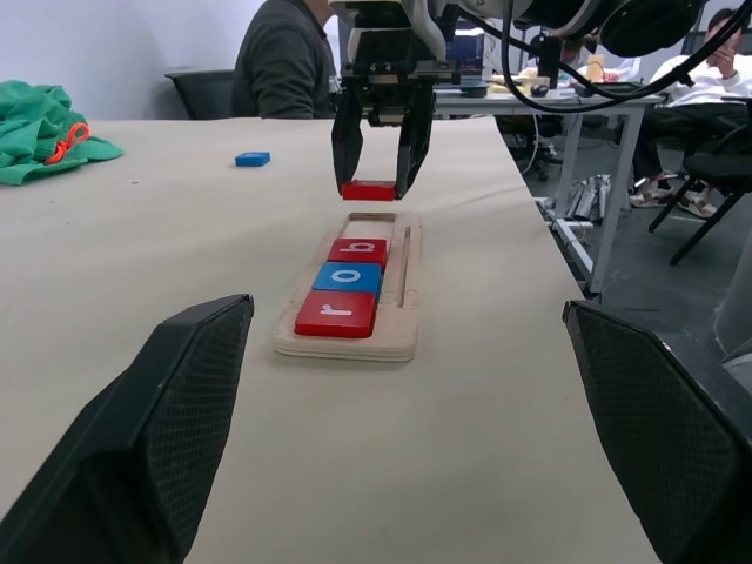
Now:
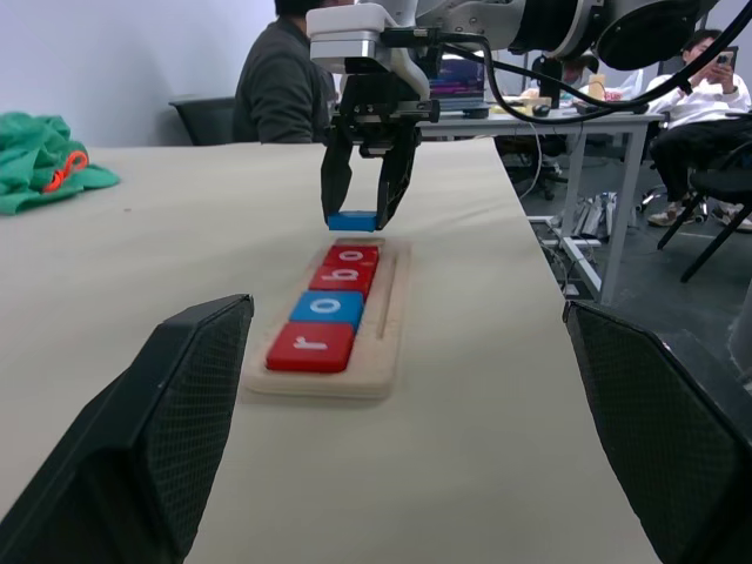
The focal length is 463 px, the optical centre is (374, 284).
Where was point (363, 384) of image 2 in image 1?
[388, 348]
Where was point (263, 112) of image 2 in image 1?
[265, 85]
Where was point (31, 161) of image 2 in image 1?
[34, 131]
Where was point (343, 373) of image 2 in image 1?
[369, 338]
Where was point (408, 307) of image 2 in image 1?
[422, 279]
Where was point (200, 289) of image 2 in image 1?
[219, 260]
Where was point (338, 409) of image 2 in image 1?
[365, 371]
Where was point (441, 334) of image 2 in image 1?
[456, 304]
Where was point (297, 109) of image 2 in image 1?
[299, 84]
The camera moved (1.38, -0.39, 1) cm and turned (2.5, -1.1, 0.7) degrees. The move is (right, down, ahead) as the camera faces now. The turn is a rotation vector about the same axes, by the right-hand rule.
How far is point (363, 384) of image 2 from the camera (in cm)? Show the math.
Same point in image 1: (388, 348)
Lens distortion: small
With the camera's turn undone = (388, 348) rotated by (-2.5, 1.1, -0.7) degrees = (398, 369)
Disparity in x = 398 - 363 = 35 px
Pixels from centre = 398 - 374 = 24 px
Depth = (focal length * move right - pixels from centre * move ahead) / disparity = (463 * 1.38 - 24 * 1) / 35 = (638.94 - 24) / 35 = 614.94 / 35 = 17.6 cm
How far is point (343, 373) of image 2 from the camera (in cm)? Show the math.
Same point in image 1: (369, 338)
Lens distortion: small
With the camera's turn undone = (369, 338) rotated by (-2.5, 1.1, -0.7) degrees = (379, 359)
Disparity in x = 379 - 343 = 36 px
Pixels from centre = 379 - 374 = 5 px
Depth = (focal length * move right - pixels from centre * move ahead) / disparity = (463 * 1.38 - 5 * 1) / 36 = (638.94 - 5) / 36 = 633.94 / 36 = 17.6 cm
